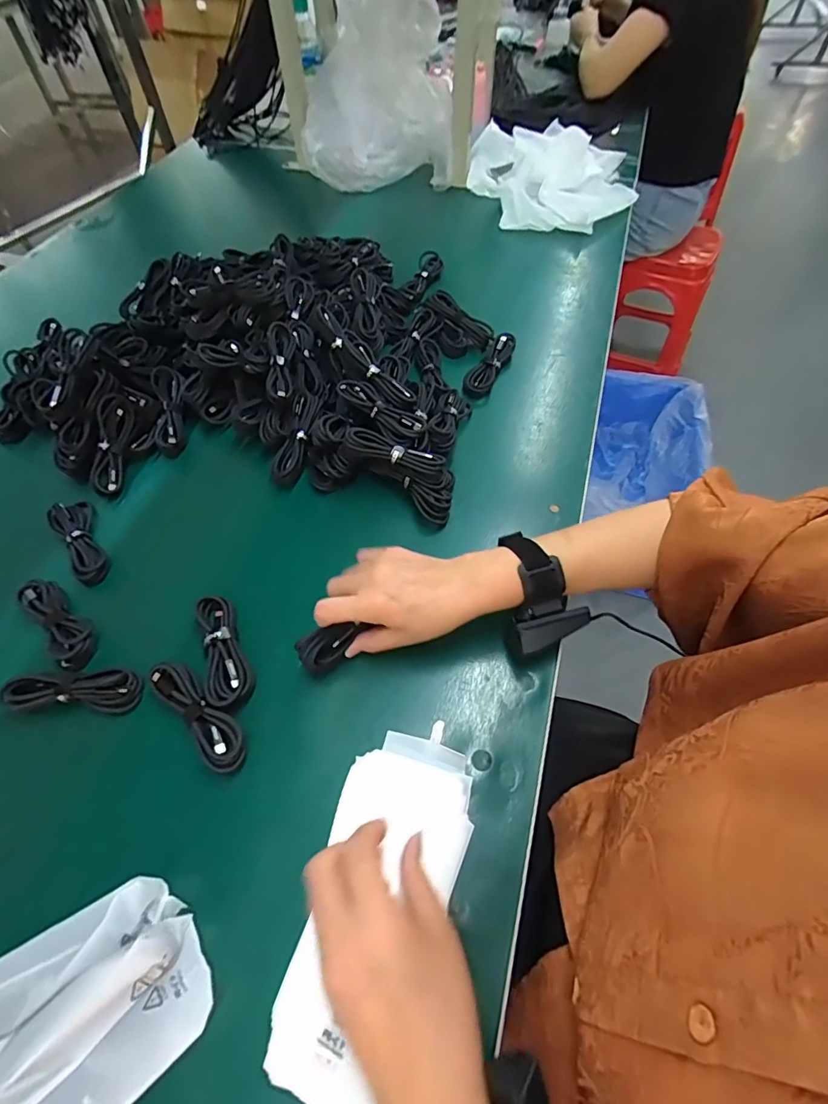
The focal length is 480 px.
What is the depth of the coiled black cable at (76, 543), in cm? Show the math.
Endpoints: (58, 503), (98, 584)
Actual size ≈ 9.5 cm
Size in the image = √((98 - 58)² + (584 - 503)²) = 90 px
Depth = focal length · actual size / size in the image = 480 · 9.5 / 90 = 50.7 cm
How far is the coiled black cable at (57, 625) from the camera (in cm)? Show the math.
Endpoints: (31, 581), (85, 667)
Actual size ≈ 9.6 cm
Size in the image = √((85 - 31)² + (667 - 581)²) = 102 px
Depth = focal length · actual size / size in the image = 480 · 9.6 / 102 = 45.2 cm
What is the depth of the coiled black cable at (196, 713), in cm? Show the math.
Endpoints: (163, 664), (239, 769)
Actual size ≈ 10.7 cm
Size in the image = √((239 - 163)² + (769 - 664)²) = 130 px
Depth = focal length · actual size / size in the image = 480 · 10.7 / 130 = 39.5 cm
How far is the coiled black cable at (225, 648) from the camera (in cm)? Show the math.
Endpoints: (219, 597), (232, 713)
Actual size ≈ 10.3 cm
Size in the image = √((232 - 219)² + (713 - 597)²) = 117 px
Depth = focal length · actual size / size in the image = 480 · 10.3 / 117 = 42.3 cm
